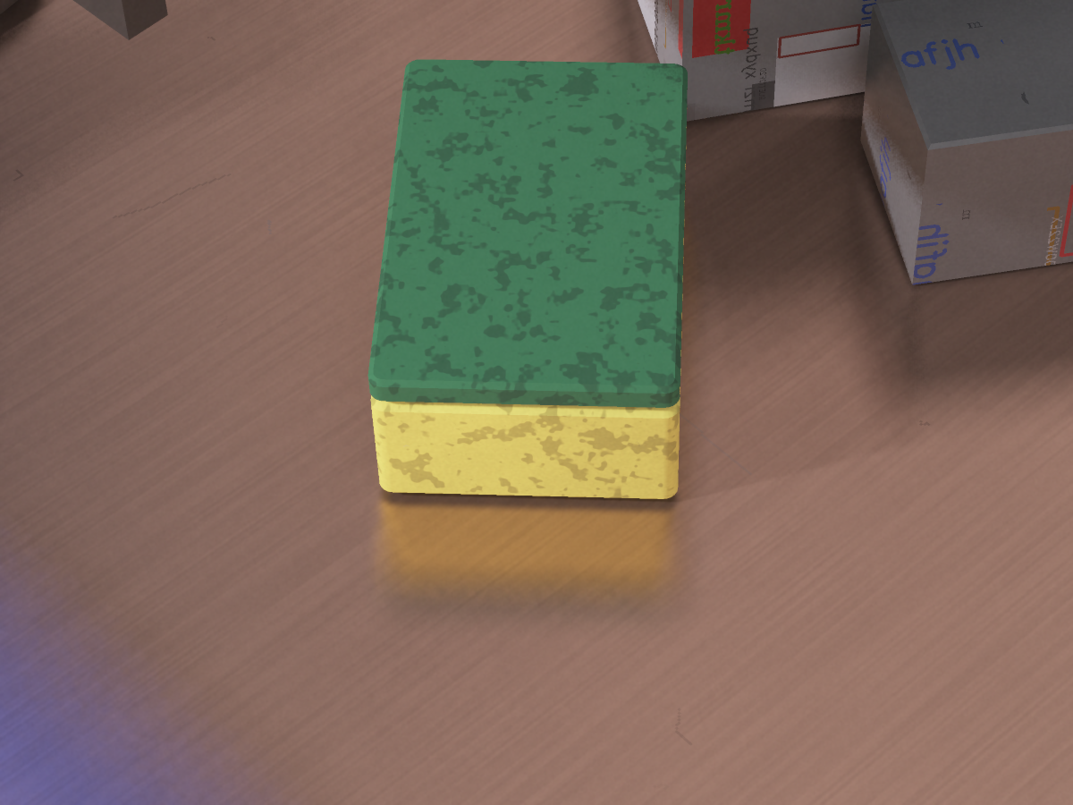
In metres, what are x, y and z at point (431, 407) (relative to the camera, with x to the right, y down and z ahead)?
(-0.019, 0.001, 0.512)

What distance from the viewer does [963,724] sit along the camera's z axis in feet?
1.624

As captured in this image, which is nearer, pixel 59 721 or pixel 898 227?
pixel 59 721

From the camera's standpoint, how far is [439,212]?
53.4 cm

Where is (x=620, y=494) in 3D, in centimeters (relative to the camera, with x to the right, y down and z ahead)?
(1.6, 1.7, 52.7)

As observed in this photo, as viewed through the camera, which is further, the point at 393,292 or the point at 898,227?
the point at 898,227

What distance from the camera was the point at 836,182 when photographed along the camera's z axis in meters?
0.584

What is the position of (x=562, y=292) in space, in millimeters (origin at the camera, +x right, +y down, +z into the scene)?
(5, -21, 520)

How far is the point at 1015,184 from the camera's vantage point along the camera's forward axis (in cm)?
54.6

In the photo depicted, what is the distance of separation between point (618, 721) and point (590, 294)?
0.081 metres

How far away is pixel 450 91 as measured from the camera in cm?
55.6

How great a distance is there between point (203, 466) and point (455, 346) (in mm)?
61

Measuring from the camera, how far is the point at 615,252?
1.726 feet

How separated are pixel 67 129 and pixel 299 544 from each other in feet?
0.419

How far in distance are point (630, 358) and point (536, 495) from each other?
1.46 inches

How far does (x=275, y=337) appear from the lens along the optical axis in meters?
0.560

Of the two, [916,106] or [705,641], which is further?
[916,106]

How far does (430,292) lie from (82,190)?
0.105 metres

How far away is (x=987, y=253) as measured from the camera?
0.560 m

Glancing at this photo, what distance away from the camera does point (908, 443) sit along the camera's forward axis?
1.764 feet

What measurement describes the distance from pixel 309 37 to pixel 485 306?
0.412 ft
